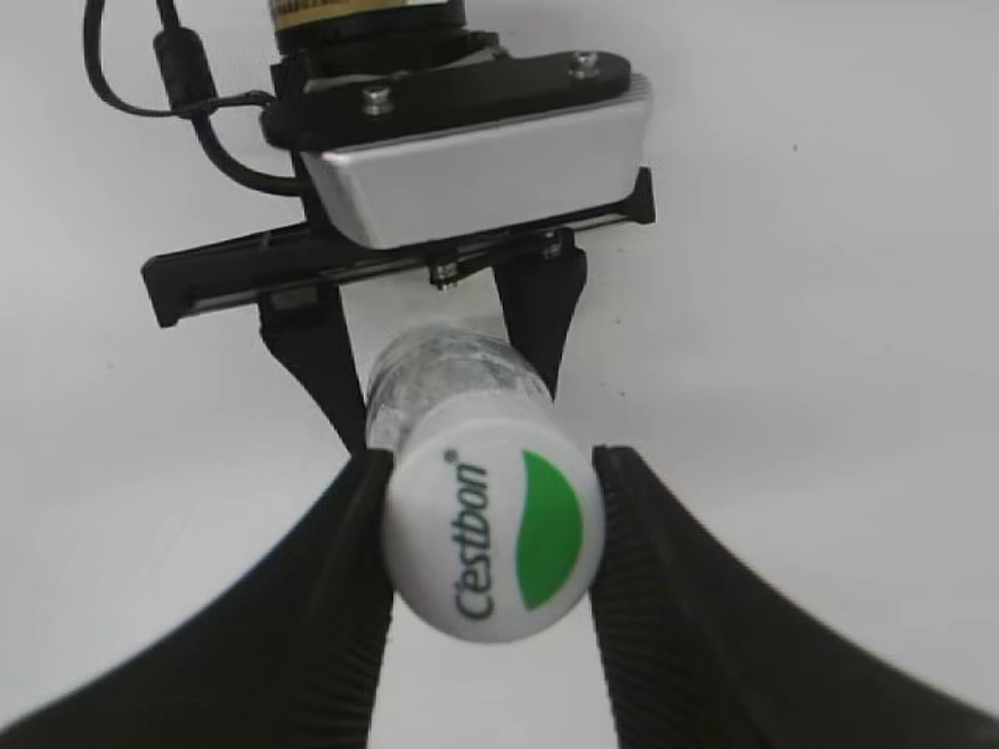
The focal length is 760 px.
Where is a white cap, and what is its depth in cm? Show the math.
Location: (492, 539)
Opposite edges: (493, 392), (493, 642)
Apparent size = 642 - 392 = 250 px
True size ≈ 3.2 cm
Depth = focal length × true size / apparent size = 760 × 3.2 / 250 = 9.7 cm
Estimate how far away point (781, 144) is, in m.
0.34
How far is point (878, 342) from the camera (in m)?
0.35
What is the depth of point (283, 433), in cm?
32.2
